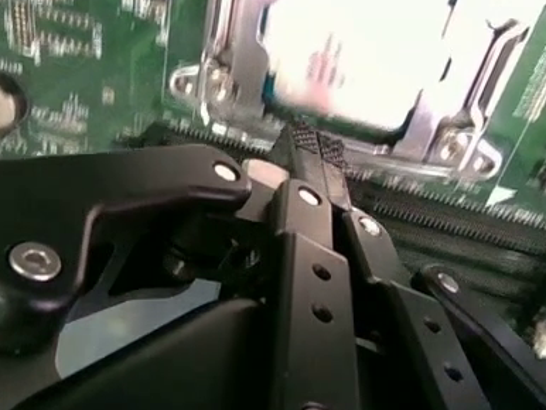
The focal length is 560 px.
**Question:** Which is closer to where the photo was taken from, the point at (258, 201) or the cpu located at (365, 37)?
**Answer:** That would be the point at (258, 201).

